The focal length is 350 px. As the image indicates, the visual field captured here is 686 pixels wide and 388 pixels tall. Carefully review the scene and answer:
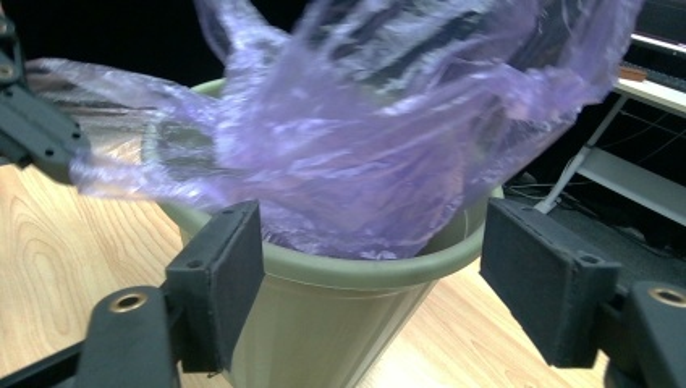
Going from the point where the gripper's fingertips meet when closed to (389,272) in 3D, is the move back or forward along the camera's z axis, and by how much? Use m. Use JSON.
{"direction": "forward", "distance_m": 0.034}

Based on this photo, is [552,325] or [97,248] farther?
[97,248]

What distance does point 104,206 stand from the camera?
402mm

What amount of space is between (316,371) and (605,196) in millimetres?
2143

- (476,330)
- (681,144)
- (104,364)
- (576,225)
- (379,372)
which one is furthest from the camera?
(576,225)

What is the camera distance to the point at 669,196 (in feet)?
5.051

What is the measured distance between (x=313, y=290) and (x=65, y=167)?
0.112 m

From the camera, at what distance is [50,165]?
137 millimetres

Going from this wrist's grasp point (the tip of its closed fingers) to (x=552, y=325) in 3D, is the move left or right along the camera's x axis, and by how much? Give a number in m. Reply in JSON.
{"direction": "right", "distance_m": 0.035}

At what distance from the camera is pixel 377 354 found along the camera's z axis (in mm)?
250

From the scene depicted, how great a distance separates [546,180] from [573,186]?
0.497 feet

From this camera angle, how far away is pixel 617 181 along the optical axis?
1.630m

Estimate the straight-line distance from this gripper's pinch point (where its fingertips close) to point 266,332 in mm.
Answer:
119

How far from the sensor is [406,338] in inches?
13.70

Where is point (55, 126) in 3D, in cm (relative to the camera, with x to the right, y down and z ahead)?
(-11.5, -2.7, 14.0)

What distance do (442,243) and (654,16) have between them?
1.692 metres

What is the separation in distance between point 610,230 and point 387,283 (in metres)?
2.157

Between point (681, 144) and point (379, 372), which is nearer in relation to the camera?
point (379, 372)

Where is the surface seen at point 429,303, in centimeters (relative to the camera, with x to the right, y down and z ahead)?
(9.7, 12.1, 39.0)

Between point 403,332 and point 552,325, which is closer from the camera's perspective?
point 552,325

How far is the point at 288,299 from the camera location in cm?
16.8

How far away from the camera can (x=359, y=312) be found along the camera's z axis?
0.177 metres

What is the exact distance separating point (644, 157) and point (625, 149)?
83 mm

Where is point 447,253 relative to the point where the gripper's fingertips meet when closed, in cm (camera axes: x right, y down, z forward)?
(3.9, 2.0, 4.8)

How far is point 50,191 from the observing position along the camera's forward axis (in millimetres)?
404

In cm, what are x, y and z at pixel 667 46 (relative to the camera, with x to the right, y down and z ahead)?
(121.3, -55.3, 130.8)

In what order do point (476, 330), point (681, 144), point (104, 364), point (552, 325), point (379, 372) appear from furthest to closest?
point (681, 144) → point (476, 330) → point (379, 372) → point (552, 325) → point (104, 364)
